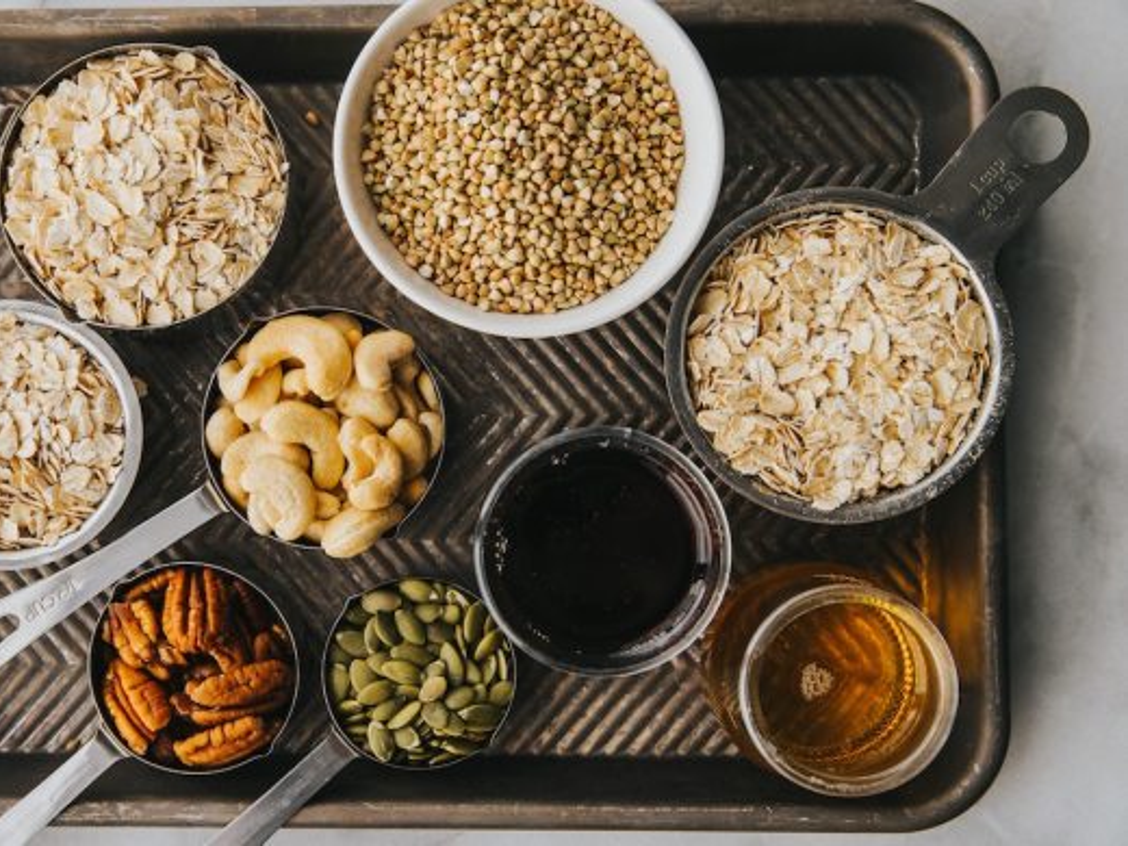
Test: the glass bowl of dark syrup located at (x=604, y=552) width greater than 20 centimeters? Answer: nope
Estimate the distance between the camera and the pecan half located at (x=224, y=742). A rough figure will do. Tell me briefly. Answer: I'd say 50 centimeters.
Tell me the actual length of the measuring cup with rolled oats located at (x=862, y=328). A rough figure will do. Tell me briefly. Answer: It comes to about 14 centimeters.
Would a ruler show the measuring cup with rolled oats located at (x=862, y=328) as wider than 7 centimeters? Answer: yep
